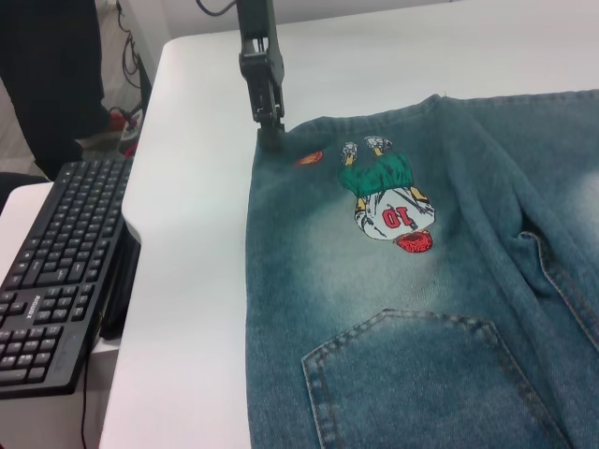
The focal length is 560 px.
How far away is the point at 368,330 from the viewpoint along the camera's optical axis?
0.351 metres

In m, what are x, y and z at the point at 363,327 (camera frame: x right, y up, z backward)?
(0.036, -0.063, -0.352)

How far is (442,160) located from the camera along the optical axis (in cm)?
48.0

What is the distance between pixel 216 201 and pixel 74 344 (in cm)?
24.2

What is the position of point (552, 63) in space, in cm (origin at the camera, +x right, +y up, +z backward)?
(26.0, 17.2, -60.4)

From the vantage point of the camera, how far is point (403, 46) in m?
0.674

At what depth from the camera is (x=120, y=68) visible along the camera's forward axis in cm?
233.5

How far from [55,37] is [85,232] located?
1.100 metres

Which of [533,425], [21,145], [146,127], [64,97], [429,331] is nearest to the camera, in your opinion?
[533,425]

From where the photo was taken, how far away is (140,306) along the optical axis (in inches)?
15.22

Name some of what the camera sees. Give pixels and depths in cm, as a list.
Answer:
- black computer keyboard [51,271]: 66.0 cm

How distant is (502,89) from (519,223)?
22.4 centimetres

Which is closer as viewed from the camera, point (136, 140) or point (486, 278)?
point (486, 278)

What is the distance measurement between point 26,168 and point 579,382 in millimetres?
1984

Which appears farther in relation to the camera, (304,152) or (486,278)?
(304,152)

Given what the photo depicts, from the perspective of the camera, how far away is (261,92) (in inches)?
17.92

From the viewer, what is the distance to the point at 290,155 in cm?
51.2

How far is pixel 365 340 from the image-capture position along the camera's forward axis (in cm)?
34.5
